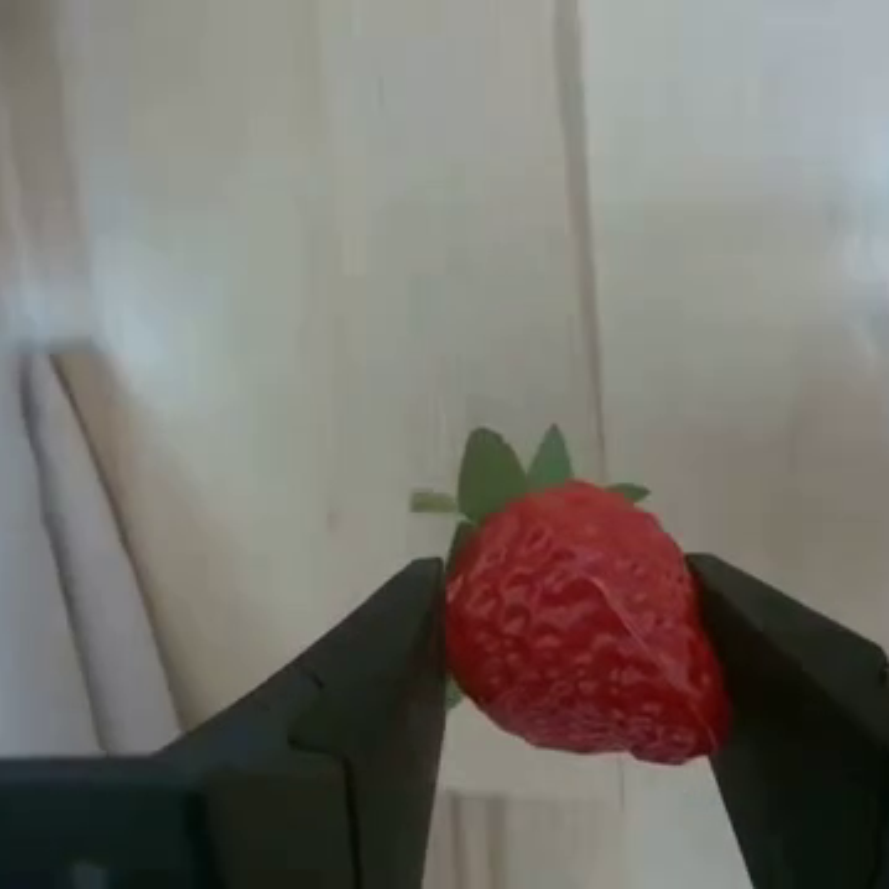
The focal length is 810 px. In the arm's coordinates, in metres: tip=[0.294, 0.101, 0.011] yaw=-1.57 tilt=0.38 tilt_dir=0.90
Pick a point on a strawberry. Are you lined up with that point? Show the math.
Strawberry: pixel (578, 620)
Spot straight below the gripper: (567, 586)
Gap right in the image ≈ 0.006 m
Gap up in the image ≈ 0.003 m
Image right, in the arm's axes = (cos(yaw), sin(yaw)) = (cos(-1.57), sin(-1.57)) = (0.001, -1.000)
Image up, in the arm's axes = (-sin(yaw), cos(yaw)) = (1.000, 0.001)
Move = gap right * image right + gap up * image up = 0.006 * (0.001, -1.000) + 0.003 * (1.000, 0.001) = (0.003, -0.006) m
New position = tip + move = (0.294, 0.101) + (0.003, -0.006) = (0.297, 0.095) m
Length of the move = sqrt(0.003^2 + (-0.006)^2) = 0.007 m
Lined up (within 0.02 m)? 0.007 < 0.02, so yes
